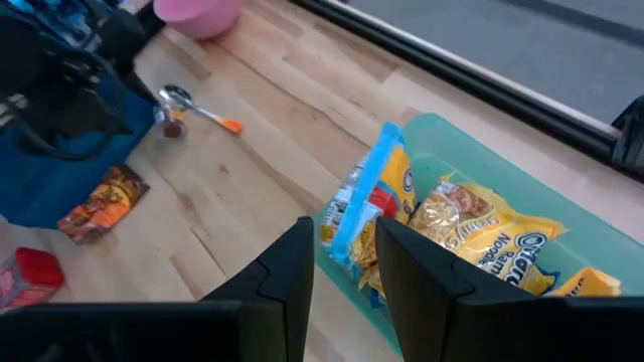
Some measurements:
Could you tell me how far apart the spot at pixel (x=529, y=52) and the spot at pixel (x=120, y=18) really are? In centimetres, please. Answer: 155.0 centimetres
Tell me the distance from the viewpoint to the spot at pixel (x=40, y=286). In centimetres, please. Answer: 41.7 centimetres
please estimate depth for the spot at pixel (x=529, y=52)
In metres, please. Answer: 1.372 metres
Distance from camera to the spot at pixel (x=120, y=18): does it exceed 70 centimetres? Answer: no
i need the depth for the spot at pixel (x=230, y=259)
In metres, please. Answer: 0.393 metres
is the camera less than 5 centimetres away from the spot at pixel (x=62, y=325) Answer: yes
